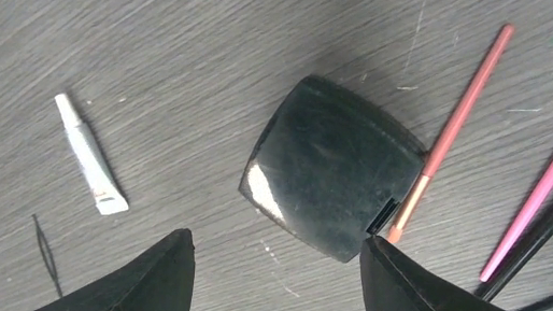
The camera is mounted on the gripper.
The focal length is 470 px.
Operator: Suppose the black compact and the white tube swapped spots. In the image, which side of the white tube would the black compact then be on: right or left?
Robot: left
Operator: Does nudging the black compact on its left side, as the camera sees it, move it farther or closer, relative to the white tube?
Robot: farther
